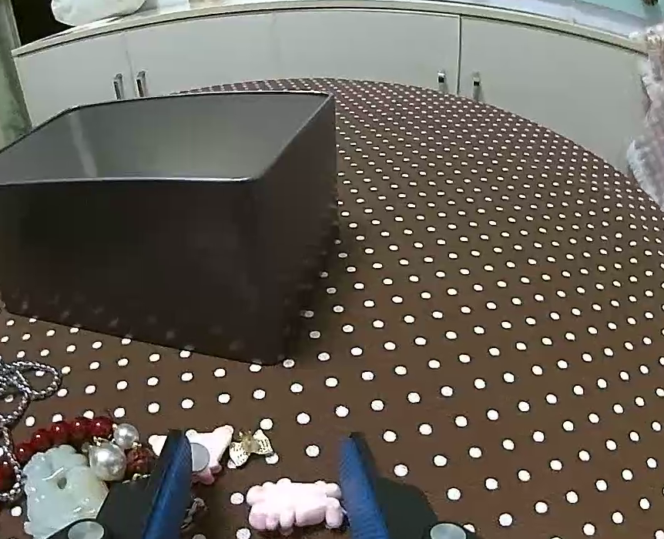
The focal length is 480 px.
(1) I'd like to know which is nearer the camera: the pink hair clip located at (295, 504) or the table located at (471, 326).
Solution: The pink hair clip
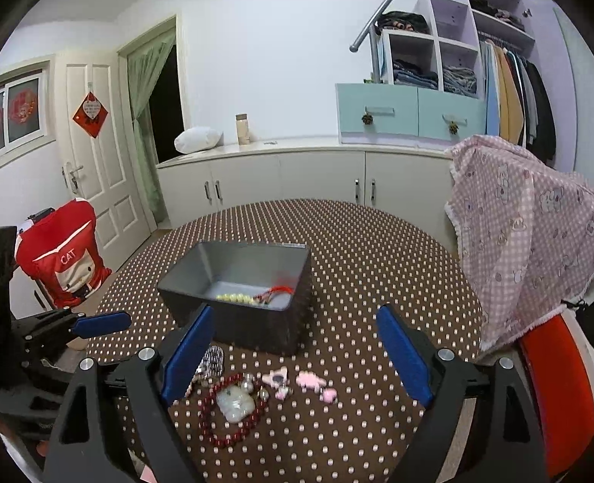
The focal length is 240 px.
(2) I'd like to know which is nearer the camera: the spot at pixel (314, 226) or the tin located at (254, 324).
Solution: The tin located at (254, 324)
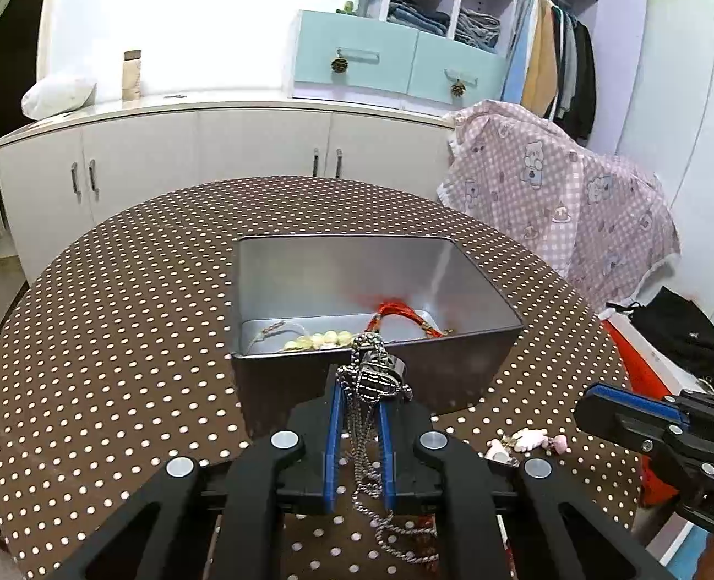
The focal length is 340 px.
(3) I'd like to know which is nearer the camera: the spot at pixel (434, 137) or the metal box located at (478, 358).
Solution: The metal box located at (478, 358)
